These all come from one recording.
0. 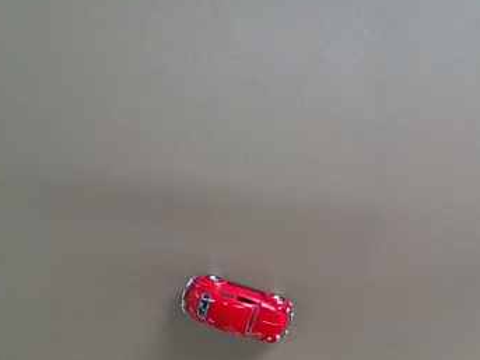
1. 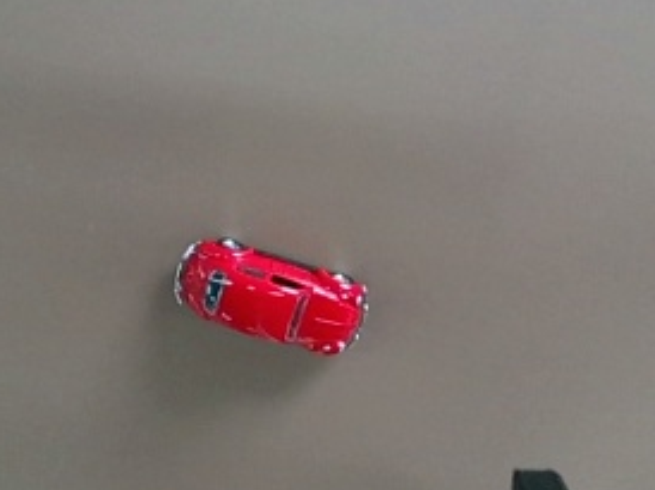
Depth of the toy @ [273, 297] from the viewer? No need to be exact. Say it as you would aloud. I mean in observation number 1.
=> five hundred fifteen millimetres
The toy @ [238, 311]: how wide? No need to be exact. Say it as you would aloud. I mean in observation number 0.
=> forty-seven millimetres
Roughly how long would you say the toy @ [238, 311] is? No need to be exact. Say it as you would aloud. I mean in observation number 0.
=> one hundred twelve millimetres
